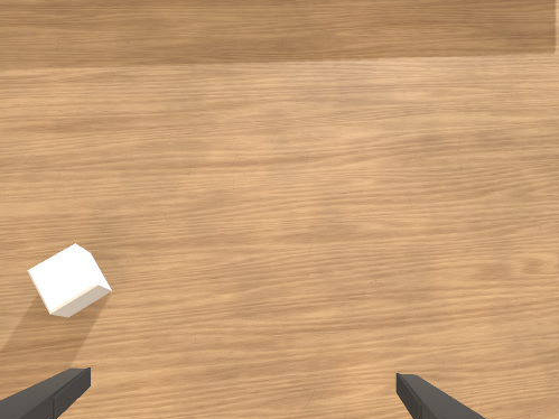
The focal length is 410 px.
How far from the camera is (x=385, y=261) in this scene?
27.6cm

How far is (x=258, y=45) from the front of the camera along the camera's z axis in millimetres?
322

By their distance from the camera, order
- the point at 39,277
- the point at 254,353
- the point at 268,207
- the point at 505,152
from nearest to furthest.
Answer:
the point at 39,277 → the point at 254,353 → the point at 268,207 → the point at 505,152

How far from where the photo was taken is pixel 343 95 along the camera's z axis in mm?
315

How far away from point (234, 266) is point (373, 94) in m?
0.170

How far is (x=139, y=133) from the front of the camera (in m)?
0.288

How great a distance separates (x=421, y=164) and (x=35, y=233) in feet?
0.878

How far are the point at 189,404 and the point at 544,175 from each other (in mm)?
297

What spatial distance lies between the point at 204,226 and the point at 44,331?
11.2 cm

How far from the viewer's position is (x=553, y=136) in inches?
12.67

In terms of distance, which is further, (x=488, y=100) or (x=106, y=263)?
(x=488, y=100)

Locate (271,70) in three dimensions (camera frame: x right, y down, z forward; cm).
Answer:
(-0.6, -10.8, 31.6)

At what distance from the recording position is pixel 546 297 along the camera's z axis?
27.9 centimetres

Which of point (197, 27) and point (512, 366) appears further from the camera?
point (197, 27)

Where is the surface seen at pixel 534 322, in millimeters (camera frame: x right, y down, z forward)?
(169, 75, 273)

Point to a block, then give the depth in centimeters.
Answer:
(68, 281), 22.5 centimeters

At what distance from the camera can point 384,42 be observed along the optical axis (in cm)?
33.5

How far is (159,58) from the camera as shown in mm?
309
